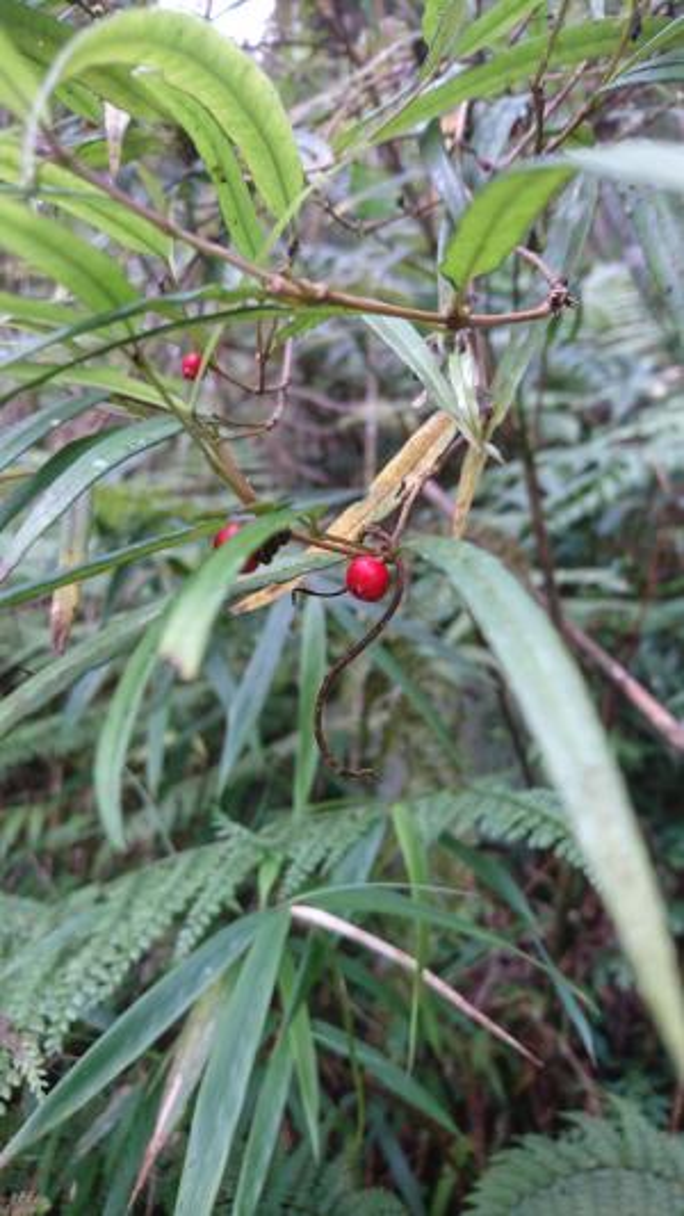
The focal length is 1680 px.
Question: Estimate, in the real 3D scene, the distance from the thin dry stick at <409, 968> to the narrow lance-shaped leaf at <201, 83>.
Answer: 350 mm.

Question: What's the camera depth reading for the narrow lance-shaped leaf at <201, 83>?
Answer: 377 mm.

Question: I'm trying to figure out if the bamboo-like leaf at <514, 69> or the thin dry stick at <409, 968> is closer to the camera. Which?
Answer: The bamboo-like leaf.

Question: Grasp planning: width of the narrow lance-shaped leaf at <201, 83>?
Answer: 15 mm.

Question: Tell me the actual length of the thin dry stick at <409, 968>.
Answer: 101 mm.

